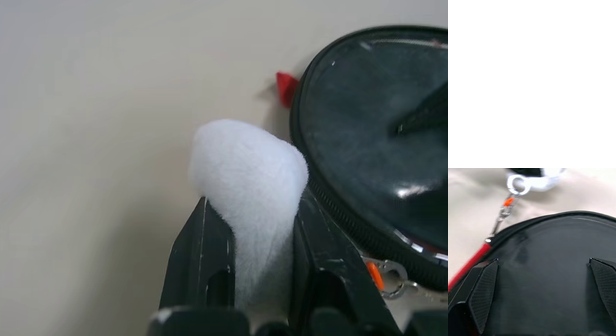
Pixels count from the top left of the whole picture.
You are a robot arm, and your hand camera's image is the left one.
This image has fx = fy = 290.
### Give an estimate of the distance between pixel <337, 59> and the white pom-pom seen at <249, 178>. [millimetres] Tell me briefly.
Approximately 159mm.

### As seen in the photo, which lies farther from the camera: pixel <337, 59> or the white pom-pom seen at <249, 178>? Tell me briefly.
Farther: pixel <337, 59>

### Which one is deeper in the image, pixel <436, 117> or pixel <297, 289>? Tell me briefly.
Pixel <436, 117> is deeper.

